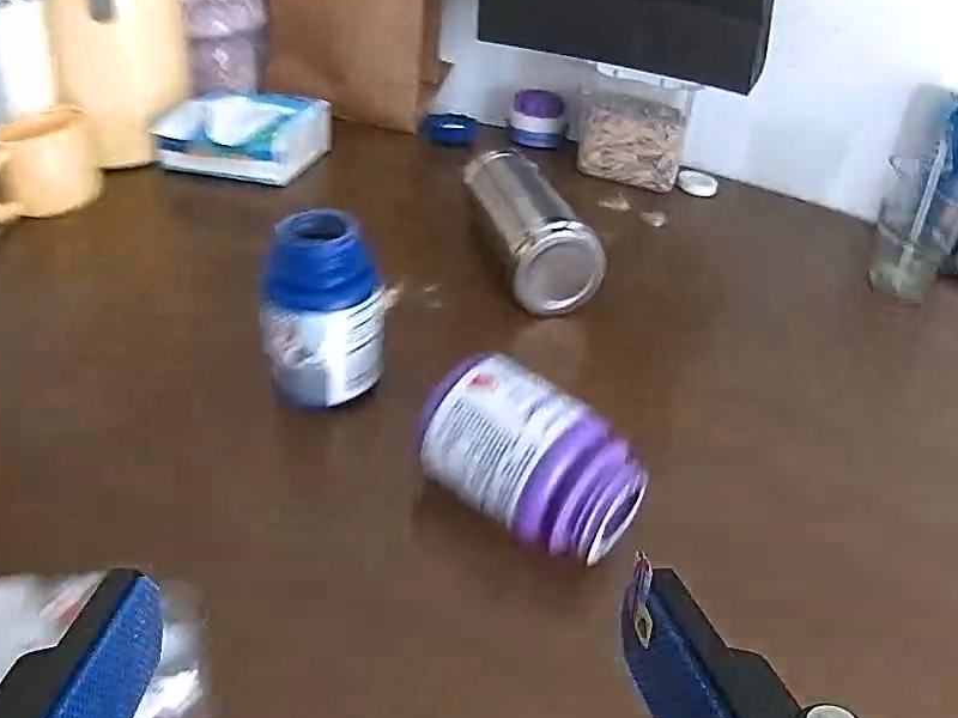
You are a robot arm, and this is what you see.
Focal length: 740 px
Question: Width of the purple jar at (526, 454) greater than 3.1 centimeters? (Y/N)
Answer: Y

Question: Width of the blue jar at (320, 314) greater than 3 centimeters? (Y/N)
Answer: Y

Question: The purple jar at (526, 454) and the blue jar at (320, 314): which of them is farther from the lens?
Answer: blue jar

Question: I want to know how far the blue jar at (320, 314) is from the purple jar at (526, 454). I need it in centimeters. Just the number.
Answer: 12.8

